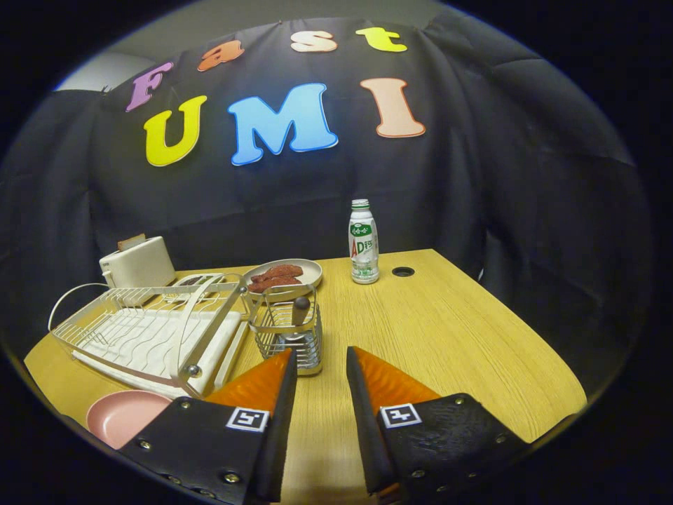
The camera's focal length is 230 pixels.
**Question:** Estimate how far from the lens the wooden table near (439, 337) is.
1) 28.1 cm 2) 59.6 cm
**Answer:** 1

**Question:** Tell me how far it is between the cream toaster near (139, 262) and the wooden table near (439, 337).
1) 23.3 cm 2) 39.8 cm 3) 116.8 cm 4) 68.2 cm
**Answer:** 4

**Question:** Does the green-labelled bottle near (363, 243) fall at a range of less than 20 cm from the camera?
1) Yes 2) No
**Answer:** 2

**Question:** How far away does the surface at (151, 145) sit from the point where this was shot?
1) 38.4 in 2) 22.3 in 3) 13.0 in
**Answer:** 2

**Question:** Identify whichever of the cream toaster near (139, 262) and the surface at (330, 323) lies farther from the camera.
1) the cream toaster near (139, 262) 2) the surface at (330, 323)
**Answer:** 1

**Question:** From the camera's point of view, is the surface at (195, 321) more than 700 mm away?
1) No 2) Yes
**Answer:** 1

